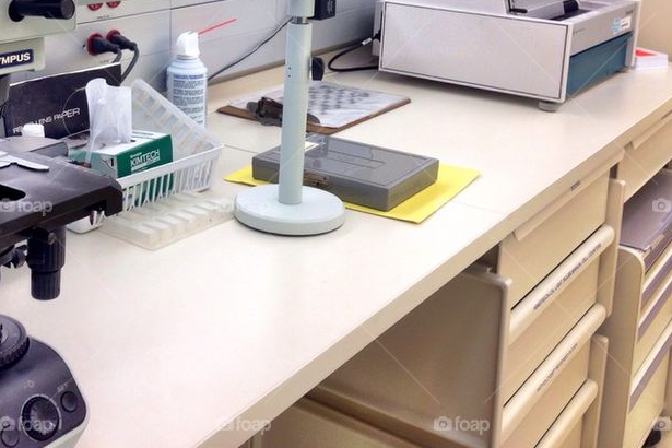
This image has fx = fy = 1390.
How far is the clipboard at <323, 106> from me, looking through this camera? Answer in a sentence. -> The depth is 2.11 metres.
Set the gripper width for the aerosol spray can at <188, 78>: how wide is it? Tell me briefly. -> Looks like 0.06 metres.
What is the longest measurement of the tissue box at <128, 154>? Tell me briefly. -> About 0.12 metres.
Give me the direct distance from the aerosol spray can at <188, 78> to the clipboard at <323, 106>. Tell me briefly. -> Around 0.26 metres, point to point.
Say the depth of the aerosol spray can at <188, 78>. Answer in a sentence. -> That's 1.95 metres.
